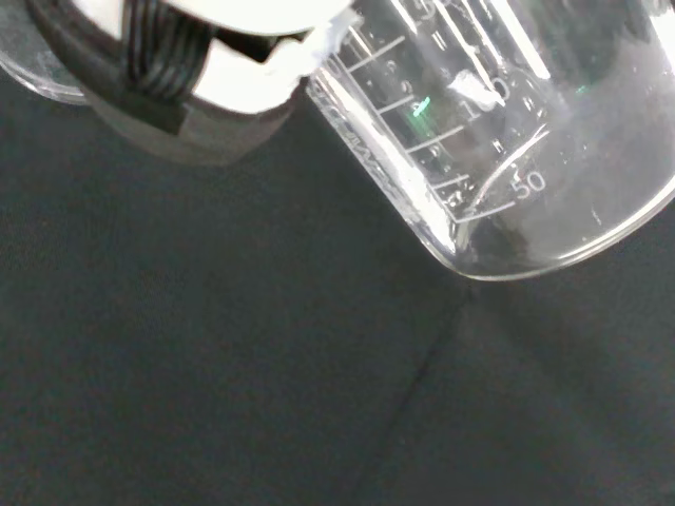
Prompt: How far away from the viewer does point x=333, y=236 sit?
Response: 10.9 in

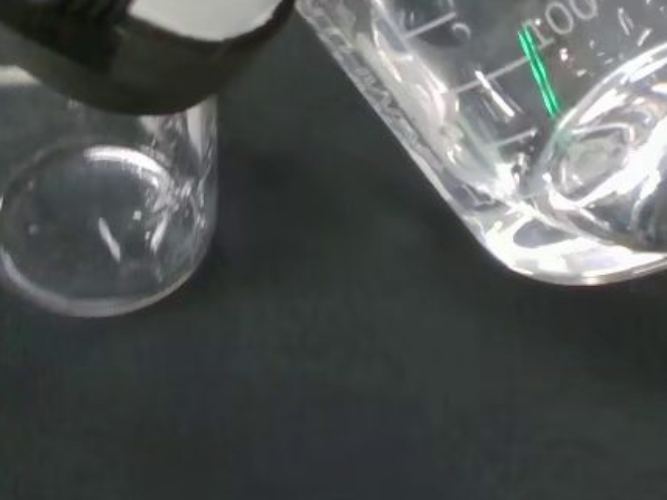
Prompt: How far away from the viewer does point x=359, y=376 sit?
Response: 9.8 in

